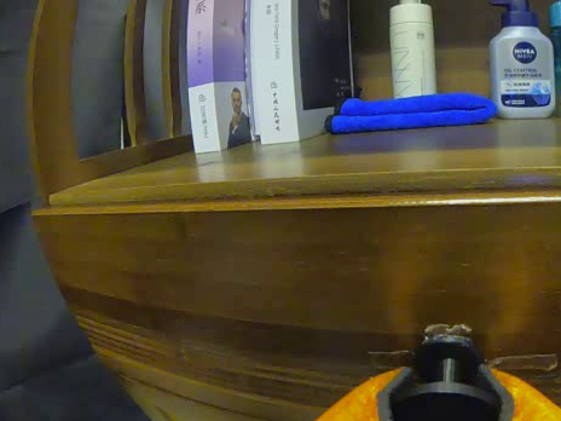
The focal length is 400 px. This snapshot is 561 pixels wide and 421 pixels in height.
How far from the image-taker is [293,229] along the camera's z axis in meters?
0.15

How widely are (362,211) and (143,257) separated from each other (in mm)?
126

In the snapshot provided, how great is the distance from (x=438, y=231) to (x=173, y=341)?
168 millimetres

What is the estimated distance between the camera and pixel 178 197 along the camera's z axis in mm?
182

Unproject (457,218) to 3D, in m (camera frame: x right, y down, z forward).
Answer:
(0.056, 0.003, 0.117)

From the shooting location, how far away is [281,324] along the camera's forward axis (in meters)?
0.17

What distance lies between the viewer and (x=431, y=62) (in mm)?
335

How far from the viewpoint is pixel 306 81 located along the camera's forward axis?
31.3 centimetres

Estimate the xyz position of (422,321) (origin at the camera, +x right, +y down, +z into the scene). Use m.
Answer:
(0.050, 0.047, 0.134)

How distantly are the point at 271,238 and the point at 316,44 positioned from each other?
248 mm

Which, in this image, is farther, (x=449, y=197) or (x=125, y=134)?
(x=125, y=134)

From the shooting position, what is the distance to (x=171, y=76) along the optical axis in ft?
1.17

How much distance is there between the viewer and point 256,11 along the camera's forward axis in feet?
0.95

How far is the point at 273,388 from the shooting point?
0.19m

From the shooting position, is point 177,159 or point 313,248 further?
point 177,159

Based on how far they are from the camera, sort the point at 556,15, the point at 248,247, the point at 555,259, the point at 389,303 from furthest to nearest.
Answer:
1. the point at 556,15
2. the point at 248,247
3. the point at 389,303
4. the point at 555,259

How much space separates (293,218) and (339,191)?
21 millimetres

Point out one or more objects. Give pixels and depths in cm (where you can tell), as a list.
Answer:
- folded blue cloth (412, 111): 29.6 cm
- blue pump (520, 64): 28.3 cm
- countertop (519, 162)
- white pump bottle (412, 34): 32.7 cm
